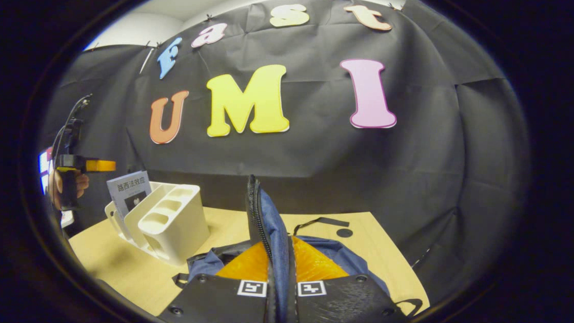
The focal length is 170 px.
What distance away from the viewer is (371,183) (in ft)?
1.831

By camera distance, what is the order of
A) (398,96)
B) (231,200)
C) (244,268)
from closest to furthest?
(244,268)
(398,96)
(231,200)

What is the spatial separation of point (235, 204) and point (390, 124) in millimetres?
668

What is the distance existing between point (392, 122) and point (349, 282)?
1.790 feet

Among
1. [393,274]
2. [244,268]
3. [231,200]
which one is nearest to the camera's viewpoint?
[244,268]

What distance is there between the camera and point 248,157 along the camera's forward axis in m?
0.612

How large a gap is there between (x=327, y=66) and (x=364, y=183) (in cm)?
50.4

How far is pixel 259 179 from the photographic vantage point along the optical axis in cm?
60.6

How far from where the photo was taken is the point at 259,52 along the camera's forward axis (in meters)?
0.580

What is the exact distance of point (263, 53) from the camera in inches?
22.72

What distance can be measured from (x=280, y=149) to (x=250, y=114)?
0.630 feet

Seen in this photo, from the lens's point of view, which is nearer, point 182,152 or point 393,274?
point 393,274

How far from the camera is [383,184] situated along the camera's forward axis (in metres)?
0.547

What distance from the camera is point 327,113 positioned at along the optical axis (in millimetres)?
533

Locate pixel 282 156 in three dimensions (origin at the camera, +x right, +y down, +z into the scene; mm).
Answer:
(-15, -19, 586)

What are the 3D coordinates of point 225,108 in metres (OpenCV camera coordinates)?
(-0.241, -0.248, 0.621)

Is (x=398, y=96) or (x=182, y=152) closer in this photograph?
(x=398, y=96)

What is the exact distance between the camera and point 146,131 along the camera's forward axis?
717mm

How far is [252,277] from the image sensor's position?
7.1 cm

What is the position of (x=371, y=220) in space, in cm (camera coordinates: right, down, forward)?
(32.6, 24.1, 54.7)

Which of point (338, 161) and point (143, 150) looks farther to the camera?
point (143, 150)

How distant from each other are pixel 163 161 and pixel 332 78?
2.857 feet

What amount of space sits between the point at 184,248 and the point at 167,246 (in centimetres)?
6.3
